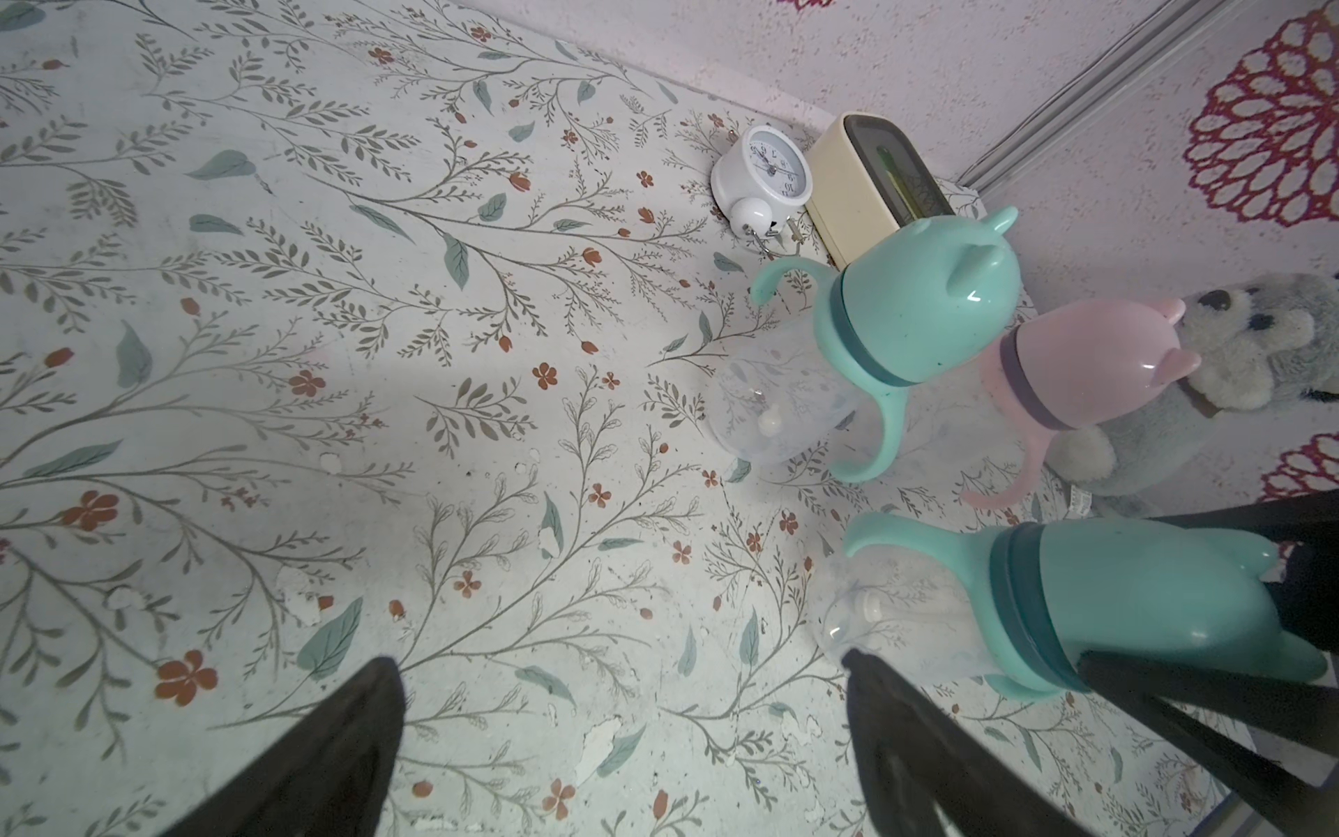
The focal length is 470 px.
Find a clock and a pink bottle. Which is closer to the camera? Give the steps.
Clock: at (760, 172), depth ≈ 40.7 cm
Pink bottle: at (1085, 361), depth ≈ 26.6 cm
Compare the depths: 26.6 < 40.7
Closer to the camera: pink bottle
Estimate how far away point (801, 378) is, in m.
0.264
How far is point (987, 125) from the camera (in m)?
0.657
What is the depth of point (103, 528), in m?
0.187
